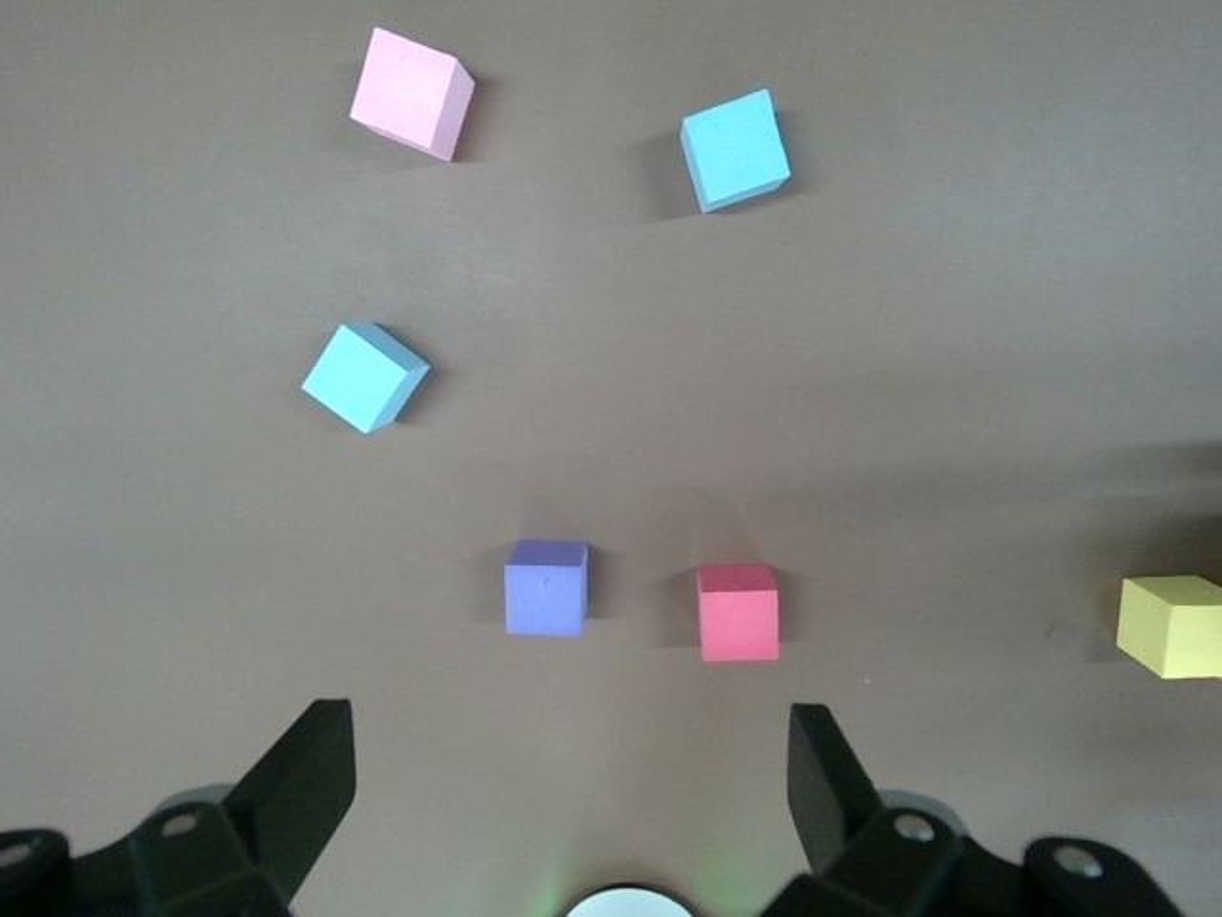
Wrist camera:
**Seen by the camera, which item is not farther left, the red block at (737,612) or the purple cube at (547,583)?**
The red block.

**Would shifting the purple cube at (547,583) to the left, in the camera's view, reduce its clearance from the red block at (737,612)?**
No.

